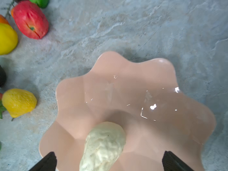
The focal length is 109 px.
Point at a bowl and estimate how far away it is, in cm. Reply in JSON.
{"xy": [134, 80], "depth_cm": 20.6}
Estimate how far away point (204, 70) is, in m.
0.23
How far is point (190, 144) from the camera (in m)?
0.16
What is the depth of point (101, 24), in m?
0.28
